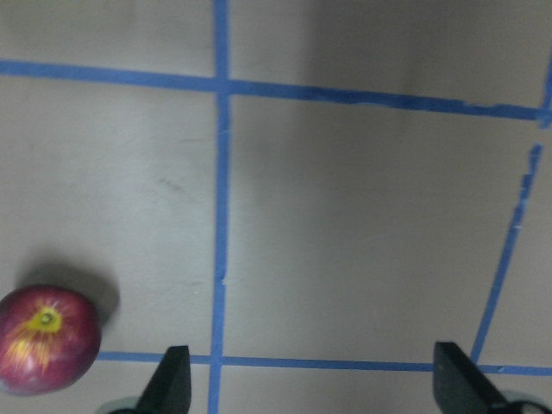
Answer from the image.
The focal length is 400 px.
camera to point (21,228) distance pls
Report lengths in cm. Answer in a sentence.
Relative to the camera, point (21,228) sits at a depth of 30.1cm.
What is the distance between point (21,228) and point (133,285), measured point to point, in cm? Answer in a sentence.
In the real scene, point (21,228) and point (133,285) are separated by 9.3cm, point to point.
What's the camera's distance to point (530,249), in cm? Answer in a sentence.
Looking through the camera, point (530,249) is about 33.9cm away.
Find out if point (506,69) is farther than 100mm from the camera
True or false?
True
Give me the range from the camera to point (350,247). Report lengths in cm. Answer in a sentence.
Point (350,247) lies at roughly 32.6cm from the camera.
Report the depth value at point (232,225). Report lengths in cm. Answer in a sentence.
Point (232,225) lies at roughly 31.2cm from the camera.
